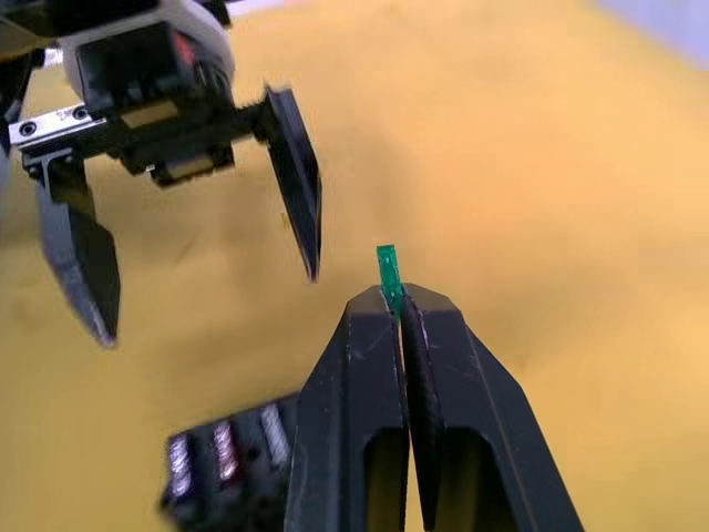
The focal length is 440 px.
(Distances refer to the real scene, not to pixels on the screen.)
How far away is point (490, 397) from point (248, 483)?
0.118m

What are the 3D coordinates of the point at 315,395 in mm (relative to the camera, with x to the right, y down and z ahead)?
(-6, 20, 65)

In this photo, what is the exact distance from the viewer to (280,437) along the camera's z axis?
15.6 centimetres

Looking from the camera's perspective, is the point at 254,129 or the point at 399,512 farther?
the point at 254,129

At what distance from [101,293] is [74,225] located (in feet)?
0.083

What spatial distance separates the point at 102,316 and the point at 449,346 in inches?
4.91

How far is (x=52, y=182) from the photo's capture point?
155 mm

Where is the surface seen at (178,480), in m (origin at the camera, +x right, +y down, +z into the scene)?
(-0.061, 0.075, 0.148)

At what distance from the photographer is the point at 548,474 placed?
5.6 centimetres

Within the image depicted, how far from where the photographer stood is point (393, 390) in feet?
0.204

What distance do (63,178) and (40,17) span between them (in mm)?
56

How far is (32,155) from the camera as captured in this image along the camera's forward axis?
158 mm

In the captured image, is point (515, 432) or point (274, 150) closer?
point (515, 432)

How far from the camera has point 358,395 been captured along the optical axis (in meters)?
0.062

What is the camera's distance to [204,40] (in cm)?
16.8

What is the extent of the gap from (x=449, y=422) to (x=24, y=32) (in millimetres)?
159

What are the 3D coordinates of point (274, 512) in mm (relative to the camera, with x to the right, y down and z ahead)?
(-29, 88, 151)

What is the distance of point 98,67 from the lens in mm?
148

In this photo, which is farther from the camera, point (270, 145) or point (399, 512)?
point (270, 145)

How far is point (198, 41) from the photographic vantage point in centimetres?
16.6

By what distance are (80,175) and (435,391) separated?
0.169 m
